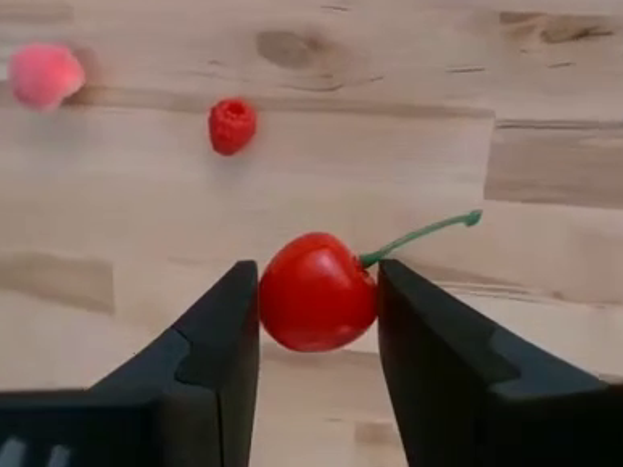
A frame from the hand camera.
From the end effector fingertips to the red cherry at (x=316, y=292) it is 18 mm.
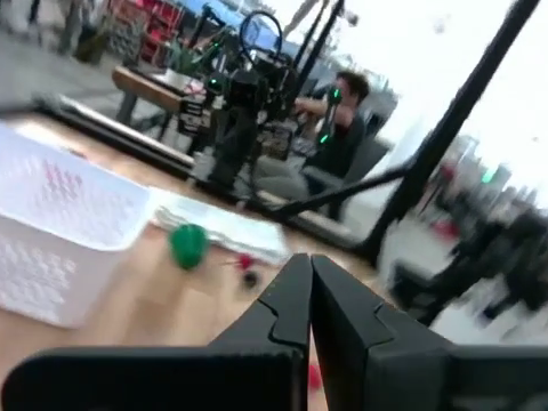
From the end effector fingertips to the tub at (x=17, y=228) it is 231 mm.
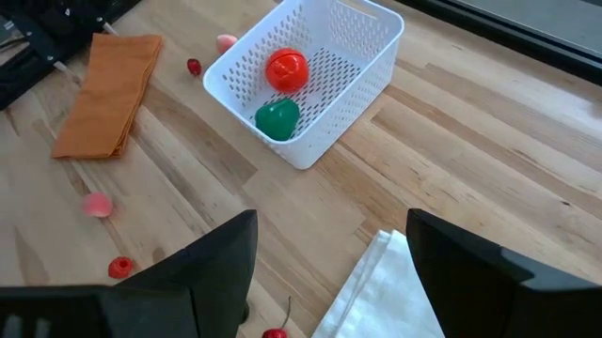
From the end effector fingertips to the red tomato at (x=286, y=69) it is 302 mm.
